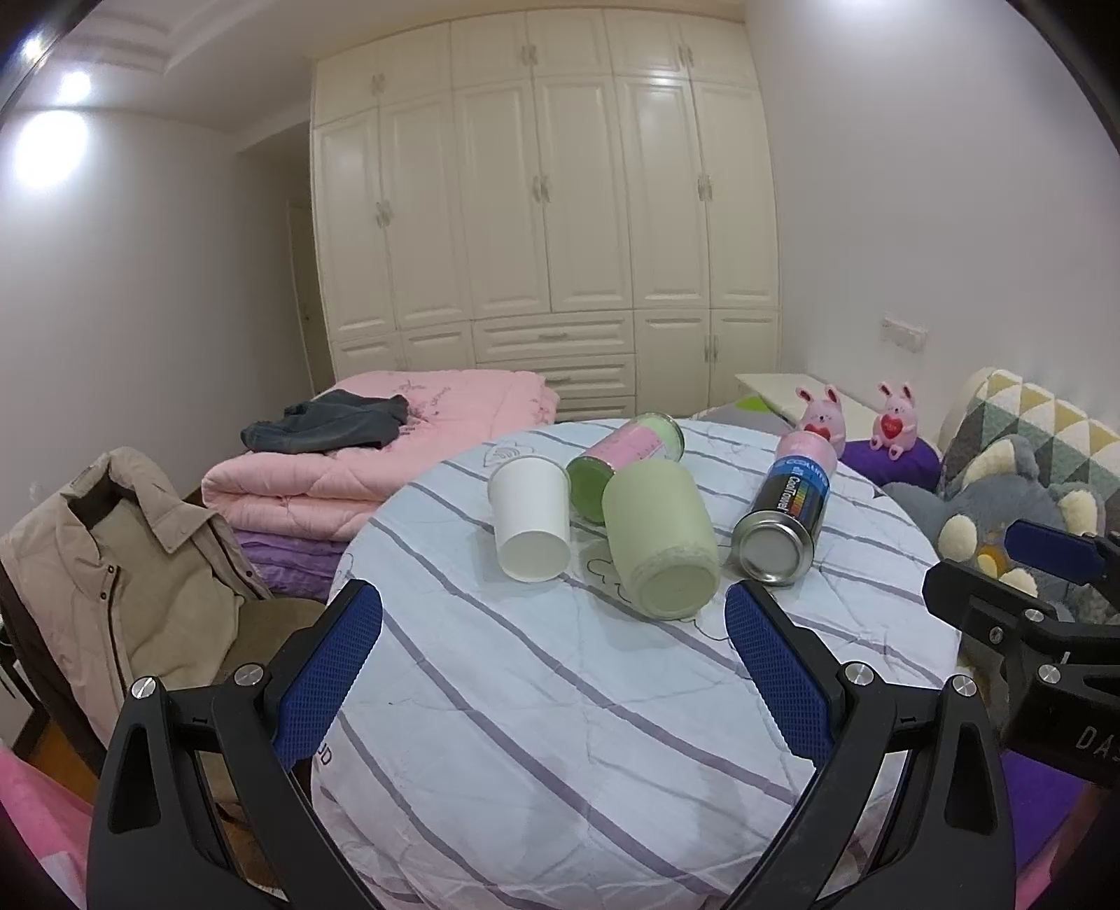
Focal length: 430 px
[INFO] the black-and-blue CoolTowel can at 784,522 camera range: 0.257 meters.
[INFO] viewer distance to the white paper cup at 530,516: 0.301 meters.
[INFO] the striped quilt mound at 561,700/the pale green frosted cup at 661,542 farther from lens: The pale green frosted cup.
